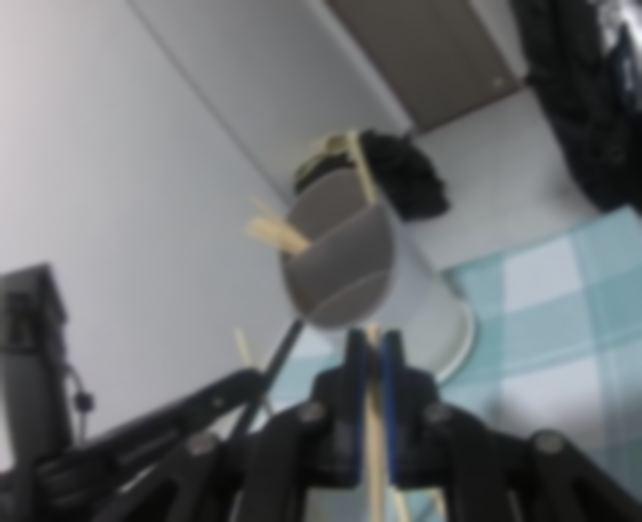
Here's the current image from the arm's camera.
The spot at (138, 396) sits 0.91 meters from the camera.
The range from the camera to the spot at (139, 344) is 0.96 meters.
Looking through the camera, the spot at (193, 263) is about 1.16 meters away.
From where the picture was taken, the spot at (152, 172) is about 1.11 meters away.
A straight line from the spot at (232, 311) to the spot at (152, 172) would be 0.56 meters long.
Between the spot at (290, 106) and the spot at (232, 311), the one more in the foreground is the spot at (232, 311).
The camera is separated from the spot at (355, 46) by 2.19 meters.
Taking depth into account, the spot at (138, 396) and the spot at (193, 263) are 0.48 meters apart.
